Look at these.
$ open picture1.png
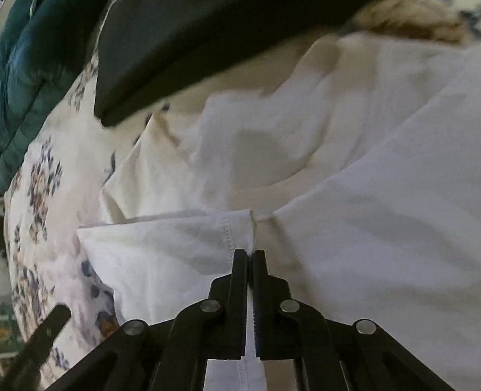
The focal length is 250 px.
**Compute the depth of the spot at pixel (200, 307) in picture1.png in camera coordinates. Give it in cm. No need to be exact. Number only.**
8

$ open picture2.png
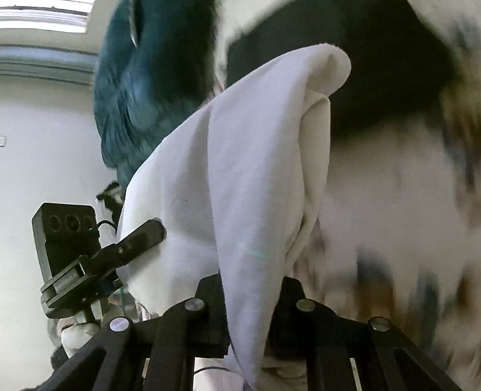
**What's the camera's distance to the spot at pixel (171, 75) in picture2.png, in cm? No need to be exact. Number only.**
52

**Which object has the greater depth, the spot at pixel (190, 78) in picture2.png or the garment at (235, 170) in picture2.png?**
spot at pixel (190, 78) in picture2.png

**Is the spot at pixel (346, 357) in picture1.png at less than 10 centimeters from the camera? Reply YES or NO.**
YES

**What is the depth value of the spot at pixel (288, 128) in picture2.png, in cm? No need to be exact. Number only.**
8

